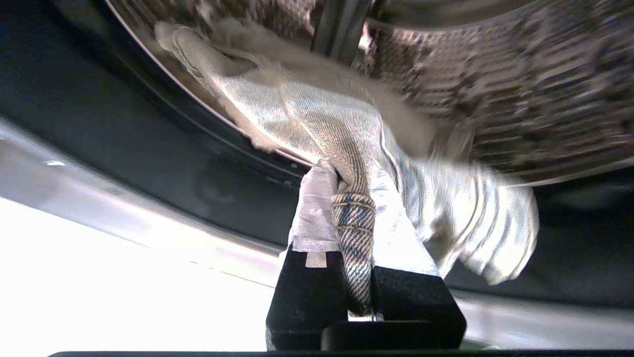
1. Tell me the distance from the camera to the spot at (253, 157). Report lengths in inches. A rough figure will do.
The spot at (253, 157) appears at a camera distance of 13 inches.
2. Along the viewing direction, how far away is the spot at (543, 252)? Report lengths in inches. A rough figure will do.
From the viewpoint of this photo, the spot at (543, 252) is 10 inches away.
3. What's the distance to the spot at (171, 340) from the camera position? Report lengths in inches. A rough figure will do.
From the viewpoint of this photo, the spot at (171, 340) is 22 inches away.
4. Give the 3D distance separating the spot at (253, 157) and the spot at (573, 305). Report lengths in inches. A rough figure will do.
The spot at (253, 157) and the spot at (573, 305) sit about 12 inches from each other.
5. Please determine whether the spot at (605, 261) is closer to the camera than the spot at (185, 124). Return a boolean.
True
